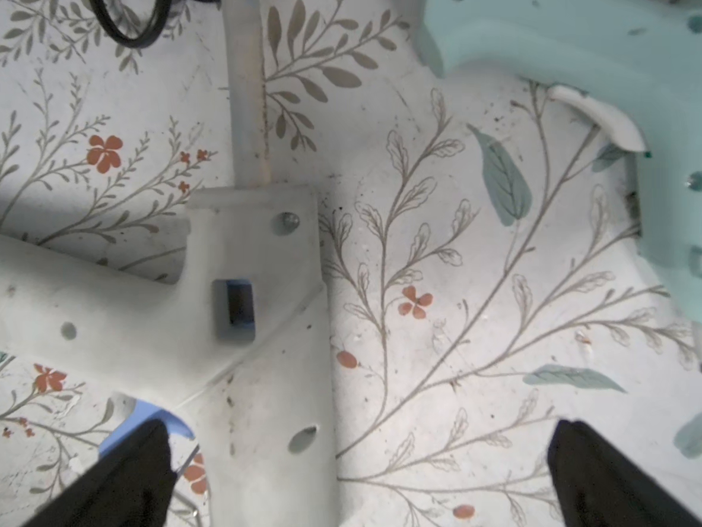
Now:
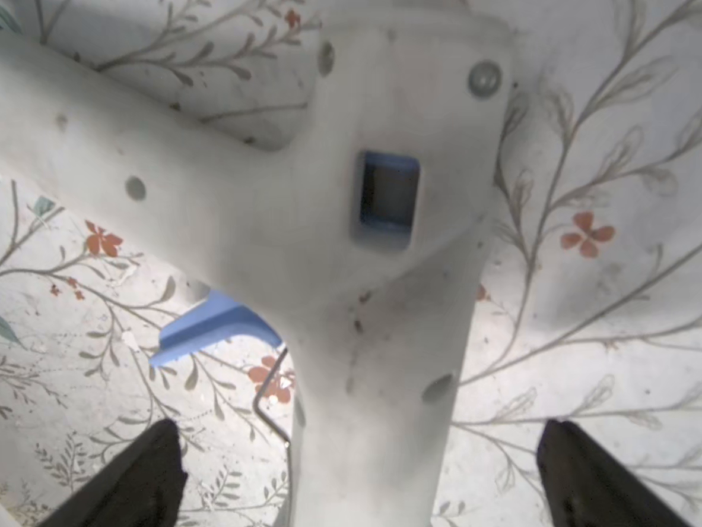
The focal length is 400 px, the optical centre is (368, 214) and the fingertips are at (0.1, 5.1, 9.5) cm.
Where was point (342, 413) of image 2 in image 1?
[231, 474]
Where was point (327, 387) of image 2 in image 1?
[218, 455]
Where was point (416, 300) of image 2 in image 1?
[266, 375]
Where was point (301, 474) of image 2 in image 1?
out of view
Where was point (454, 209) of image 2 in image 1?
[279, 307]
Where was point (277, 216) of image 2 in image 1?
[170, 333]
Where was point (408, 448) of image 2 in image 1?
[286, 495]
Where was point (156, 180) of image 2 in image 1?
[84, 322]
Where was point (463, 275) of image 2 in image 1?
[299, 351]
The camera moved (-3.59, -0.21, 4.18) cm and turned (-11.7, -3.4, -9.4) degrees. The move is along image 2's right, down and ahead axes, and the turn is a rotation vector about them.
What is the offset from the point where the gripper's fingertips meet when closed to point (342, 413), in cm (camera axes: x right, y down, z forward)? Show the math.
In image 1: (231, 474)
Lens distortion: small
With the camera's turn undone = (231, 474) rotated by (11.7, 3.4, 9.4) degrees = (239, 347)
Disparity in x = 239 - 342 = -103 px
Pixels from centre = 239 - 368 = -129 px
Depth = (focal length × move right - pixels from centre × move ahead) / disparity = (400 × (-3.59) - (-129) × 4.18) / (-103) = (-1436 - (-539.22)) / (-103) = -896.78 / (-103) = 8.7 cm
Right of the camera ≈ -0.6 cm
Down from the camera ≈ 4.1 cm
Offset = (right, down, depth) - fingertips = (-0.6, 4.1, 8.7) - (0.1, 5.1, 9.5) = (-0.7, -1.0, -0.8) cm
Would closing now pinch that exact spot? maybe
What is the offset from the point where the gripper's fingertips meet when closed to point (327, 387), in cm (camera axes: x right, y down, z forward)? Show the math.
In image 1: (218, 455)
Lens distortion: small
With the camera's turn undone = (218, 455) rotated by (11.7, 3.4, 9.4) degrees = (229, 329)
Disparity in x = 229 - 327 = -98 px
Pixels from centre = 229 - 368 = -139 px
Depth = (focal length × move right - pixels from centre × move ahead) / disparity = (400 × (-3.59) - (-139) × 4.18) / (-98) = (-1436 - (-581.02)) / (-98) = -854.98 / (-98) = 8.7 cm
Right of the camera ≈ -0.9 cm
Down from the camera ≈ 3.5 cm
Offset = (right, down, depth) - fingertips = (-0.9, 3.5, 8.7) - (0.1, 5.1, 9.5) = (-1.0, -1.6, -0.8) cm
Would closing now pinch that exact spot? maybe
